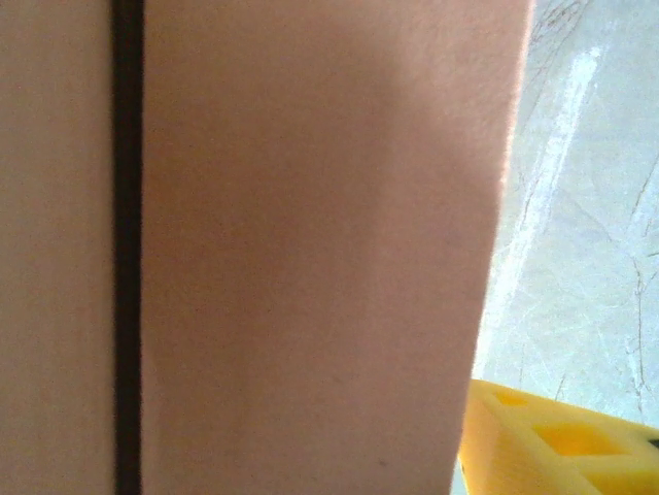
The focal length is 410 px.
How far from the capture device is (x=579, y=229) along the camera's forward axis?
0.15 meters

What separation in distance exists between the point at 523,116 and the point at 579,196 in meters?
0.04

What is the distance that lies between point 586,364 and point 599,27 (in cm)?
12.4

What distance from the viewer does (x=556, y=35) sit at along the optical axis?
13.3cm

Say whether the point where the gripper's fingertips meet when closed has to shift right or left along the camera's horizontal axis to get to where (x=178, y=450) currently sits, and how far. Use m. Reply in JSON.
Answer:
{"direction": "left", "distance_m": 0.019}

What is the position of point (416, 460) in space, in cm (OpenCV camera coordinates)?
(1.2, 2.8, 5.2)

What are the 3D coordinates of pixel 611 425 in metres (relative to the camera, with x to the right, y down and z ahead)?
(0.049, 0.030, 0.068)

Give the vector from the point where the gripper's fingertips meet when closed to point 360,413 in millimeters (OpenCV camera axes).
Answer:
(4, -15, -42)

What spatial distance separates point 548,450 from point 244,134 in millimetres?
63

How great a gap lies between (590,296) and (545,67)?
87mm

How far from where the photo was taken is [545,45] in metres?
0.13

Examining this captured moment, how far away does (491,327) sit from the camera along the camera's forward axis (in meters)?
0.16

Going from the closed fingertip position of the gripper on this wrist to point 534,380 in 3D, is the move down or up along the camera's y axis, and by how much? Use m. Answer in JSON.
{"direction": "down", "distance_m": 0.018}

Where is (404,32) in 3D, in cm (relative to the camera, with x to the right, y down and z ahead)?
(0.9, -2.4, 4.4)

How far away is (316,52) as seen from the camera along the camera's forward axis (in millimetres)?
45

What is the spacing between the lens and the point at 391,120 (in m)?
0.05

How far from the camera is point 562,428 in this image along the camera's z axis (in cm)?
7.0

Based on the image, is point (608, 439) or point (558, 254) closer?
point (608, 439)

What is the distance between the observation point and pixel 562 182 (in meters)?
0.14

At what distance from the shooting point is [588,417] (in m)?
0.07

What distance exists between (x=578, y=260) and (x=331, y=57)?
14.5cm

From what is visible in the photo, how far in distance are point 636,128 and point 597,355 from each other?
0.09m

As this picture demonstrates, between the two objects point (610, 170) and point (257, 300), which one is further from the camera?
point (610, 170)

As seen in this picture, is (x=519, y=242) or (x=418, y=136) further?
(x=519, y=242)

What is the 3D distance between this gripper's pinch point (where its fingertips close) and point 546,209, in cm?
11.0
